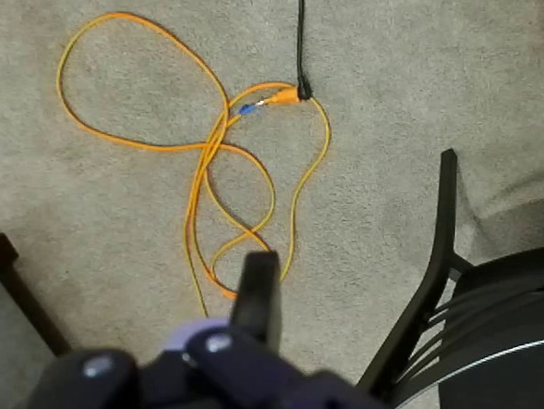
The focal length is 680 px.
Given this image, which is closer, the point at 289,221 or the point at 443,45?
the point at 443,45

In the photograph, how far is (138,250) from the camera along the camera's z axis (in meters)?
1.677

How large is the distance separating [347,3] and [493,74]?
31.0cm

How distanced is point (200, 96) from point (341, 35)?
332 mm

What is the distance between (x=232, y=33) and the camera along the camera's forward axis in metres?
1.385

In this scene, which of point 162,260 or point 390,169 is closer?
point 390,169

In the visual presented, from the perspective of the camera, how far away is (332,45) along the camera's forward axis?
1336 mm

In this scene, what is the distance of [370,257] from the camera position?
149.3 centimetres

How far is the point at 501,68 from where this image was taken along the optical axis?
1.252 metres

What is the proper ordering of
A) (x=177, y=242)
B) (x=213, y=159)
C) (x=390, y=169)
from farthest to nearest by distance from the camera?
(x=177, y=242)
(x=213, y=159)
(x=390, y=169)

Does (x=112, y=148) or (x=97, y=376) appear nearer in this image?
(x=97, y=376)

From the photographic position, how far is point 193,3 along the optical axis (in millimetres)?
1385

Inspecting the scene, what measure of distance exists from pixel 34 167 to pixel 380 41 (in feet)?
2.870

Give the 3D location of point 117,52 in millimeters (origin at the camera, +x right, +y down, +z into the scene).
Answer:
(-323, -322, 1483)

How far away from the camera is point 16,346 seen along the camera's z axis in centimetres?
172.0

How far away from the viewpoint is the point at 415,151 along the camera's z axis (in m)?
1.367

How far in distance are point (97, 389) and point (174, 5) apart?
4.514ft

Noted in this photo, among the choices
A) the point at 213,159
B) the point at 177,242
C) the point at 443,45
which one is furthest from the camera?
the point at 177,242

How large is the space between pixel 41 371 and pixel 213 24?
0.970m

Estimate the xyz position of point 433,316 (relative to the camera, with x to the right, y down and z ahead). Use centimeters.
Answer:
(19.8, 13.8, 81.3)

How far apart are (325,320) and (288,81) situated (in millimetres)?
572

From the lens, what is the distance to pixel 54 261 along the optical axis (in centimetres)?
176.1

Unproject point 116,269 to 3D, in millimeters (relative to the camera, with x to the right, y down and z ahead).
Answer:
(-379, 162, 1720)
